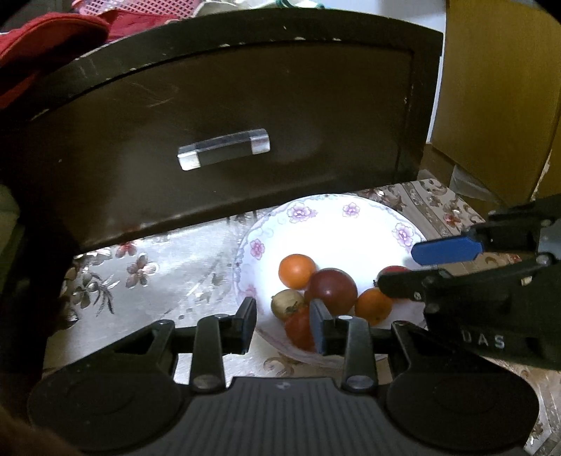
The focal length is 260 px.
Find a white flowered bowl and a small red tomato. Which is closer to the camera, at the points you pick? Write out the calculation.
White flowered bowl: pixel (355, 235), depth ≈ 26.0 cm
Small red tomato: pixel (297, 327), depth ≈ 17.2 cm
Comparison: 17.2 < 26.0
Answer: small red tomato
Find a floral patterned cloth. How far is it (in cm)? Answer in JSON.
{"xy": [176, 276], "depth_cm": 25.0}
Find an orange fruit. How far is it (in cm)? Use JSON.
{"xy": [372, 306], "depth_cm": 18.3}
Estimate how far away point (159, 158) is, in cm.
23.1
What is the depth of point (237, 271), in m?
0.214
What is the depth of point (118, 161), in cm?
21.7
